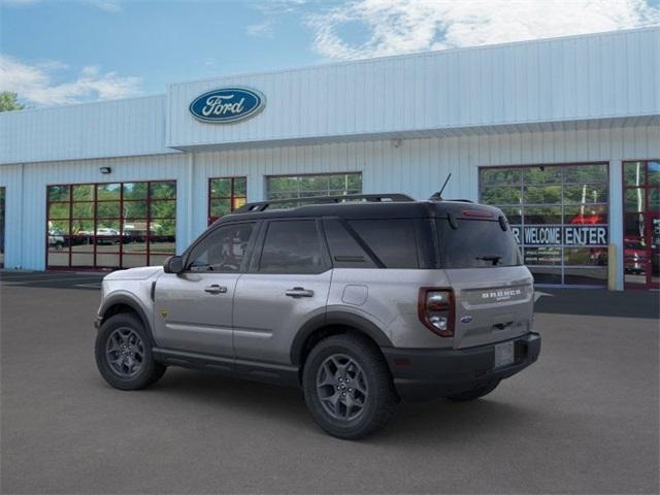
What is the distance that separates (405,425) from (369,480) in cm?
119

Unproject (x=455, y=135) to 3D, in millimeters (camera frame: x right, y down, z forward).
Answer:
(3633, -3245, 17812)

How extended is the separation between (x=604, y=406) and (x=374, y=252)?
270 centimetres

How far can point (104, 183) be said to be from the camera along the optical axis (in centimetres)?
2405

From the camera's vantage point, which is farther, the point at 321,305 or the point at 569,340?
the point at 569,340

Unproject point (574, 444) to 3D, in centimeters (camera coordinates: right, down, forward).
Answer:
(181, 146, 453)

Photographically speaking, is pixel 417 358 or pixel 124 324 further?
pixel 124 324

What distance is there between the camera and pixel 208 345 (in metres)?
5.49

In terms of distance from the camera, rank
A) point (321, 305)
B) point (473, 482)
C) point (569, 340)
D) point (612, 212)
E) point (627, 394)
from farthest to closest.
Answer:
point (612, 212) > point (569, 340) > point (627, 394) > point (321, 305) > point (473, 482)

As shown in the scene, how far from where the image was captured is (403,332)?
4336 millimetres

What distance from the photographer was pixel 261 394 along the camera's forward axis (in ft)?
19.7

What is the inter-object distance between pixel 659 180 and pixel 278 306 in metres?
14.8

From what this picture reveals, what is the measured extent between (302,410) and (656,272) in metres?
14.4

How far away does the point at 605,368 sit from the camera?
23.3 feet

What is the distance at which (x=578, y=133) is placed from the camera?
16938 mm

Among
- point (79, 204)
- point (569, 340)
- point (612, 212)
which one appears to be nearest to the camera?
point (569, 340)

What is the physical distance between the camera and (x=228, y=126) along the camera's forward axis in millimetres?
19672

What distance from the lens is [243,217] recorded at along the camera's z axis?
564cm

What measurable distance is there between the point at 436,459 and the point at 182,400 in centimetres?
259

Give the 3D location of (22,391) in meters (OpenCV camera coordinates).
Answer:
(-3.01, 1.41, 6.02)

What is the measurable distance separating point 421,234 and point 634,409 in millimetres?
2710

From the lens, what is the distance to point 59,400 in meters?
5.68

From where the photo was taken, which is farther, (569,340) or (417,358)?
(569,340)
